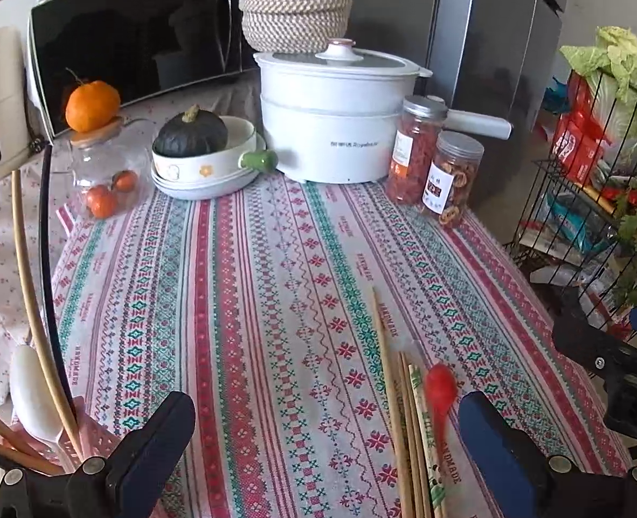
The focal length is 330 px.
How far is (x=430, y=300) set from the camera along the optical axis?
329 mm

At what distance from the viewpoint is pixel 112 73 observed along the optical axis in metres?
0.413

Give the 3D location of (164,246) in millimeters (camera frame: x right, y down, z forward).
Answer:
(-187, -20, 372)

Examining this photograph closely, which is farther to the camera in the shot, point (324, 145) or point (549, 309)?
point (549, 309)

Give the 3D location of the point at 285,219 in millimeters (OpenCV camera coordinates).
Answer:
(-41, -50, 417)

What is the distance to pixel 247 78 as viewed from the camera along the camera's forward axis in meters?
0.637

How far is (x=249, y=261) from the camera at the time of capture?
1.178 ft

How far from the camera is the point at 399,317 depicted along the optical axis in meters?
0.312

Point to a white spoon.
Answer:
(33,396)

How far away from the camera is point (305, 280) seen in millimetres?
342

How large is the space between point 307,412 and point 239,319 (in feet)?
0.366

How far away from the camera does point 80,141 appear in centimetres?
34.7

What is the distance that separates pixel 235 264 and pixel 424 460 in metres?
0.269

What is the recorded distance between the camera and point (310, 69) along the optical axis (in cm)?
35.1

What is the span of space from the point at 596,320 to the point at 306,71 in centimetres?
54.9

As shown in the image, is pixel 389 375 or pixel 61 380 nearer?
pixel 61 380

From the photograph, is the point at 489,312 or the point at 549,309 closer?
the point at 489,312

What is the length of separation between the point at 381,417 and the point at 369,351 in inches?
2.50

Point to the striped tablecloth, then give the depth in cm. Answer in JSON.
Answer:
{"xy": [252, 273], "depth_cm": 34.7}
